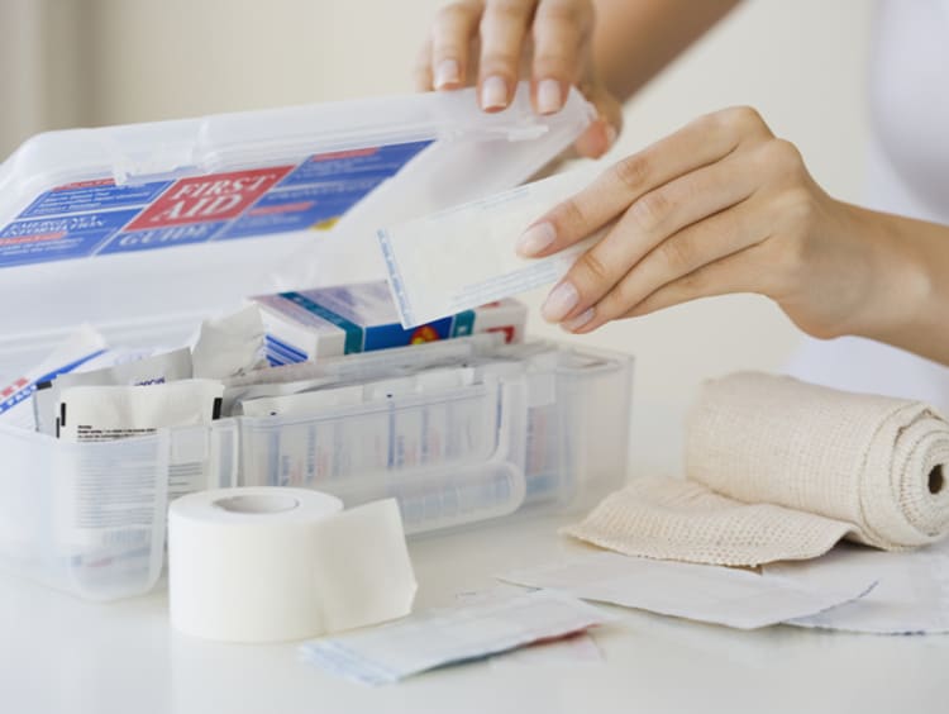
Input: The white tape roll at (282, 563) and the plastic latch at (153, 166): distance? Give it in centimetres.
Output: 17.3
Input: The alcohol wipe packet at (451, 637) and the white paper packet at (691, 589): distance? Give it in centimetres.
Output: 8.9
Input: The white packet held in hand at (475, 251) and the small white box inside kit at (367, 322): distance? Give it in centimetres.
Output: 6.8
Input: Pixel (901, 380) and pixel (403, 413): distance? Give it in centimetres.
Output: 28.2
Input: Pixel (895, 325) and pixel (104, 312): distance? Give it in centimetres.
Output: 29.4
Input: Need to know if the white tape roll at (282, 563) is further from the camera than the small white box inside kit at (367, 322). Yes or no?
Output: No
